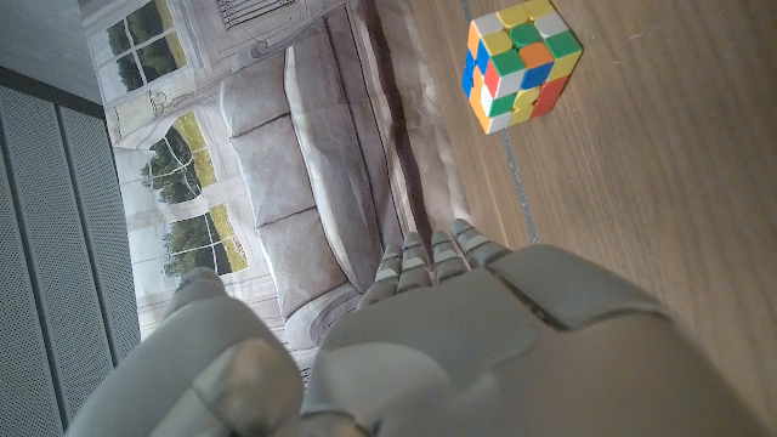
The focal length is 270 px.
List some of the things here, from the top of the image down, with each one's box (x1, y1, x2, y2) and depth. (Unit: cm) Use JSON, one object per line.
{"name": "colorful puzzle cube", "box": [461, 0, 582, 134], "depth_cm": 17.8}
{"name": "printed fabric backdrop", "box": [80, 0, 466, 370], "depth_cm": 56.7}

